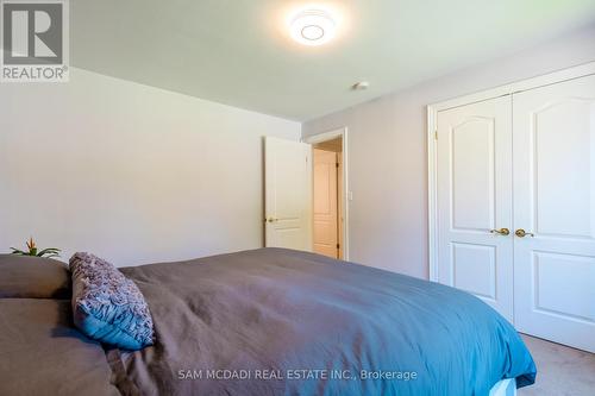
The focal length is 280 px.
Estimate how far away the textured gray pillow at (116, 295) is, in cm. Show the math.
Opposite edges: (75, 253), (151, 344)
Actual size ≈ 36.0 cm
Size in pixels = √((151 − 75)² + (344 − 253)²) = 119 px
Distance = focal length × actual size / size in pixels = 280 × 36.0 / 119 = 84.7 cm
